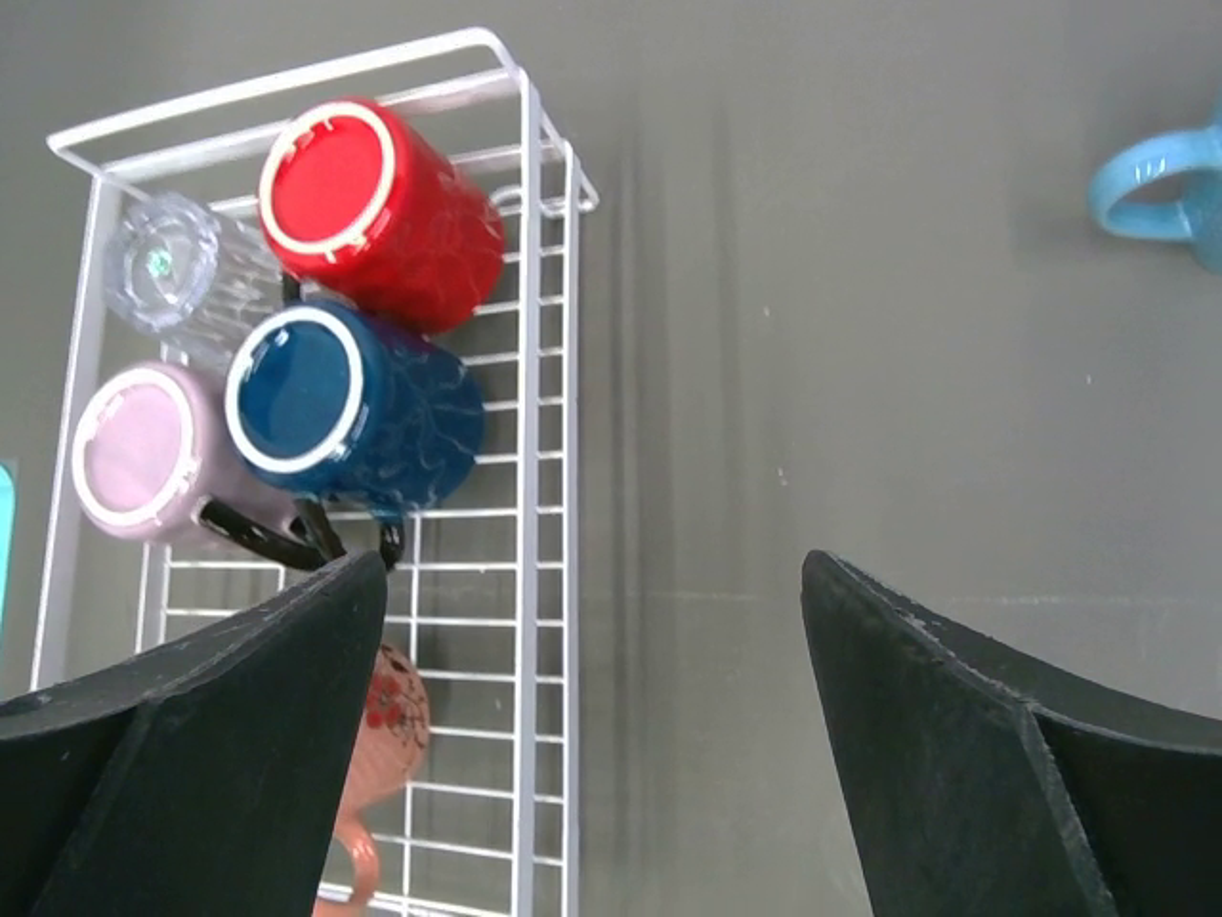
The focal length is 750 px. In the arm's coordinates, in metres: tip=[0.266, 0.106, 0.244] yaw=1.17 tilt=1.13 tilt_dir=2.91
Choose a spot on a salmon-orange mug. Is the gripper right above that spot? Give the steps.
Salmon-orange mug: pixel (392, 736)
Where the gripper would land: (757, 609)
Error right in the picture ≈ -0.139 m
Error up in the picture ≈ -0.054 m
Picture right, in the arm's axes = (cos(yaw), sin(yaw)) = (cos(1.17), sin(1.17)) = (0.390, 0.921)
Picture up, in the arm's axes = (-sin(yaw), cos(yaw)) = (-0.921, 0.390)
Move = error right × picture right + error up × picture up = -0.139 × (0.390, 0.921) + (-0.054) × (-0.921, 0.390) = (-0.004, -0.149) m
New position = tip + move = (0.266, 0.106) + (-0.004, -0.149) = (0.262, -0.043) m
Length of the move = √((-0.004)² + (-0.149)²) = 0.149 m
Lined up (within 0.02 m)? 0.149 ≥ 0.02, so no
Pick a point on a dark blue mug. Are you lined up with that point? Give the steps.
Dark blue mug: pixel (346, 409)
Where the gripper would land: (757, 609)
Error right in the picture ≈ -0.142 m
Error up in the picture ≈ 0.073 m
Picture right, in the arm's axes = (cos(yaw), sin(yaw)) = (cos(1.17), sin(1.17)) = (0.390, 0.921)
Picture up, in the arm's axes = (-sin(yaw), cos(yaw)) = (-0.921, 0.390)
Move = error right × picture right + error up × picture up = -0.142 × (0.390, 0.921) + 0.073 × (-0.921, 0.390) = (-0.123, -0.102) m
New position = tip + move = (0.266, 0.106) + (-0.123, -0.102) = (0.143, 0.004) m
Length of the move = √((-0.123)² + (-0.102)²) = 0.160 m
Lined up (within 0.02 m)? 0.160 ≥ 0.02, so no
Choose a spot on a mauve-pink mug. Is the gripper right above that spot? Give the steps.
Mauve-pink mug: pixel (159, 472)
Where the gripper would land: (757, 609)
Error right in the picture ≈ -0.242 m
Error up in the picture ≈ 0.055 m
Picture right, in the arm's axes = (cos(yaw), sin(yaw)) = (cos(1.17), sin(1.17)) = (0.390, 0.921)
Picture up, in the arm's axes = (-sin(yaw), cos(yaw)) = (-0.921, 0.390)
Move = error right × picture right + error up × picture up = -0.242 × (0.390, 0.921) + 0.055 × (-0.921, 0.390) = (-0.145, -0.201) m
New position = tip + move = (0.266, 0.106) + (-0.145, -0.201) = (0.121, -0.095) m
Length of the move = √((-0.145)² + (-0.201)²) = 0.248 m
Lined up (within 0.02 m)? 0.248 ≥ 0.02, so no
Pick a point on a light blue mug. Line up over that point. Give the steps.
Light blue mug: pixel (1190, 153)
Where the gripper would land: (757, 609)
Error right in the picture ≈ 0.168 m
Error up in the picture ≈ 0.150 m
Picture right, in the arm's axes = (cos(yaw), sin(yaw)) = (cos(1.17), sin(1.17)) = (0.390, 0.921)
Picture up, in the arm's axes = (-sin(yaw), cos(yaw)) = (-0.921, 0.390)
Move = error right × picture right + error up × picture up = 0.168 × (0.390, 0.921) + 0.150 × (-0.921, 0.390) = (-0.073, 0.213) m
New position = tip + move = (0.266, 0.106) + (-0.073, 0.213) = (0.193, 0.319) m
Length of the move = √((-0.073)² + 0.213²) = 0.225 m
Already lined up (within 0.02 m)? 0.225 ≥ 0.02, so no
